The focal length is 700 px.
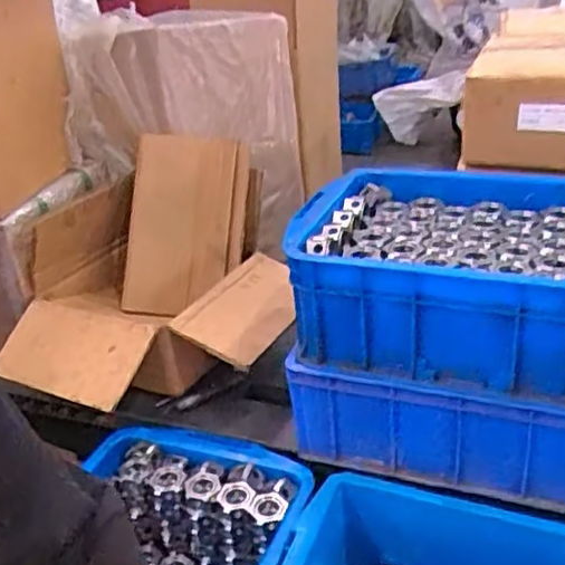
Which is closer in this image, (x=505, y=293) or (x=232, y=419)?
(x=505, y=293)

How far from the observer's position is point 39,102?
1.237 meters

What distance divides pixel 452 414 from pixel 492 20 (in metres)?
2.089

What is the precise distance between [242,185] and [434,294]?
532 mm

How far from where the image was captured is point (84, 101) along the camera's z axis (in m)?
1.268

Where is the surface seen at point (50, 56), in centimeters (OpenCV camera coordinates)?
(-40.4, -39.4, 121.9)

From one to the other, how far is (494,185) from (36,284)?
711 millimetres

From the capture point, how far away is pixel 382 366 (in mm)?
791

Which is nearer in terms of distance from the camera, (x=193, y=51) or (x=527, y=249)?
(x=527, y=249)

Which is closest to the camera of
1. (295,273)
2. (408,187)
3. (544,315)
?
(544,315)

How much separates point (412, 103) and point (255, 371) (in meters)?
1.824

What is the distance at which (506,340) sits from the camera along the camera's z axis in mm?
712

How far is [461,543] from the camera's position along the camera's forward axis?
82.8 cm

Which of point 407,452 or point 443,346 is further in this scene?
point 407,452

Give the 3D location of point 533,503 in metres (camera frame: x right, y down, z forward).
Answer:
(0.286, 0.252, 0.793)

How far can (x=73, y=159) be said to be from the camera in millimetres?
1290

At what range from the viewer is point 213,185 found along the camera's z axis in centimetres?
117.8

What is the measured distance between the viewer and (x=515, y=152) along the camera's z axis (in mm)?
1005

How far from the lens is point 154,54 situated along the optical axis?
123.5cm

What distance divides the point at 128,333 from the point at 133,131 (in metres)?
0.449

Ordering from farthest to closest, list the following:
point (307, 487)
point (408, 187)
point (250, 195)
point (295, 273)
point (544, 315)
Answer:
point (250, 195) > point (408, 187) > point (307, 487) > point (295, 273) > point (544, 315)

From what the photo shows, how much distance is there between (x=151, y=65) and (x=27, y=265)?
0.428 m

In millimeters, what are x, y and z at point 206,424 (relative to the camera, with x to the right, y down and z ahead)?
(-110, 206, 997)
